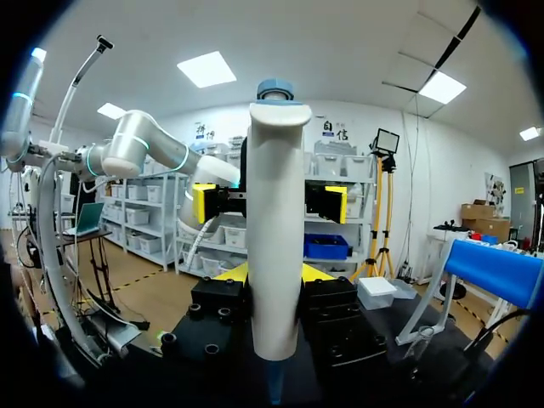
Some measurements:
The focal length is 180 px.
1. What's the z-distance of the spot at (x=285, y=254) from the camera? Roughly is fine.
Roughly 0.07 metres from the viewpoint.
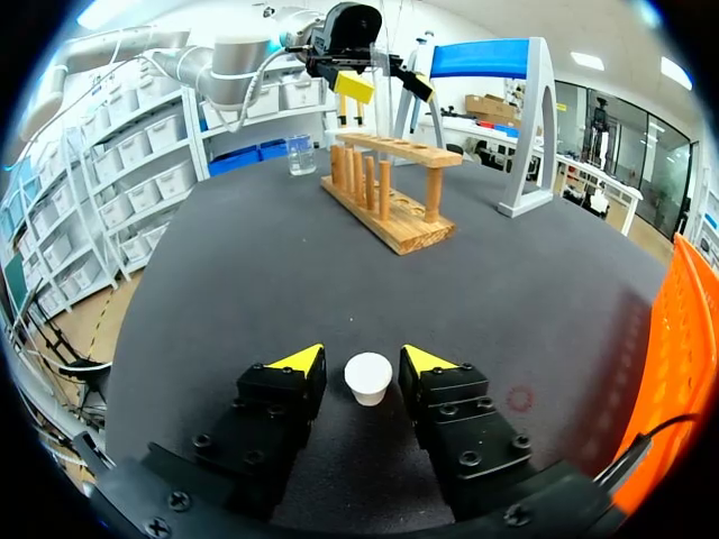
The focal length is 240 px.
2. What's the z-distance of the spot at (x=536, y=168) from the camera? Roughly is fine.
Roughly 2.89 metres from the viewpoint.
